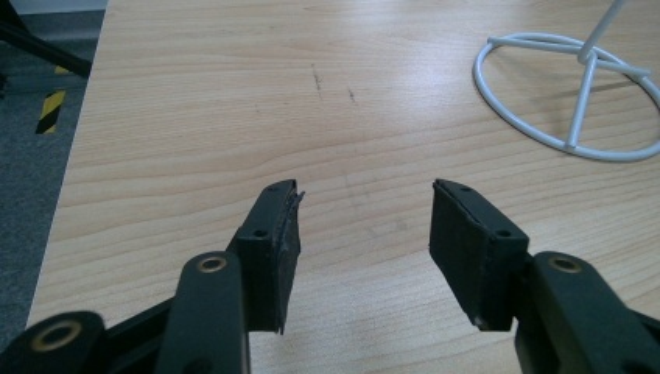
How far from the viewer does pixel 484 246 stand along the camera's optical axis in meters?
0.074

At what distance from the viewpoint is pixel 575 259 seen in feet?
0.223

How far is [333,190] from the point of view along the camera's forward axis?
18.2cm

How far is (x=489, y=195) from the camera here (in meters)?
0.187

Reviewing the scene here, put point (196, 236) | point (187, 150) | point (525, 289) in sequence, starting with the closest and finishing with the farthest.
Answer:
point (525, 289), point (196, 236), point (187, 150)

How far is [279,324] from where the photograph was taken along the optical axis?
0.253ft

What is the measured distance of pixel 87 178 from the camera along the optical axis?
0.178 metres

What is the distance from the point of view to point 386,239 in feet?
0.547

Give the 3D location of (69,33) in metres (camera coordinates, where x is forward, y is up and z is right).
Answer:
(1.219, 0.559, -0.949)

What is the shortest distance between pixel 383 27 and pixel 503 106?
122 millimetres

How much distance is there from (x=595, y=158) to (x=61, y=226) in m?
0.297

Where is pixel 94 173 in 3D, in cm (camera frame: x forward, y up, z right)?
(18.0, 0.7, -12.6)

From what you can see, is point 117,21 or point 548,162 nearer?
point 548,162

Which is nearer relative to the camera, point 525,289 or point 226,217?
point 525,289

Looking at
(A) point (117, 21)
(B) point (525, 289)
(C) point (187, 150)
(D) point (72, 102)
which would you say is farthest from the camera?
(D) point (72, 102)

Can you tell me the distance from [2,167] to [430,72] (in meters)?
1.192

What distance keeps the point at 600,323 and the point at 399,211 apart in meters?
0.125

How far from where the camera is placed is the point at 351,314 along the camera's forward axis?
14.5 centimetres

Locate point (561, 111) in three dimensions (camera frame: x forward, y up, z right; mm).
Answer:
(232, 53, 160)

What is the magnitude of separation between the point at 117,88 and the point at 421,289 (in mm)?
222

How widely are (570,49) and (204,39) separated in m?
0.274

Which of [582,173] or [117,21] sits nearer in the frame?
[582,173]

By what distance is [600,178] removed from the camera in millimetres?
198
